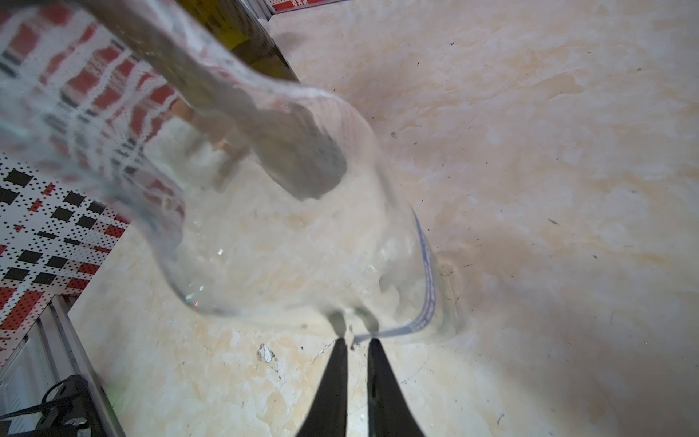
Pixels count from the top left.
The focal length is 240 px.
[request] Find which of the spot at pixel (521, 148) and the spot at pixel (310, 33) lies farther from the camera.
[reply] The spot at pixel (310, 33).
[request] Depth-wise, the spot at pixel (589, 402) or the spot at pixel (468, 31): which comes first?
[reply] The spot at pixel (589, 402).
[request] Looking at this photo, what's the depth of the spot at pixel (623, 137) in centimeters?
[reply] 20.9 cm.
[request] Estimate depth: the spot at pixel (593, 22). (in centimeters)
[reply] 26.2 cm.
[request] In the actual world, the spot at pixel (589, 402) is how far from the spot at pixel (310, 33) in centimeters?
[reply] 61.0 cm.
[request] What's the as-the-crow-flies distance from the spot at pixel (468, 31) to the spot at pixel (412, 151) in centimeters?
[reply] 18.5 cm.
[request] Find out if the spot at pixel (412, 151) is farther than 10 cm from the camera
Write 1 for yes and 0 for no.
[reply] 1
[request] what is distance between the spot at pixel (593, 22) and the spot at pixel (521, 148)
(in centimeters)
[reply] 16.5 cm.
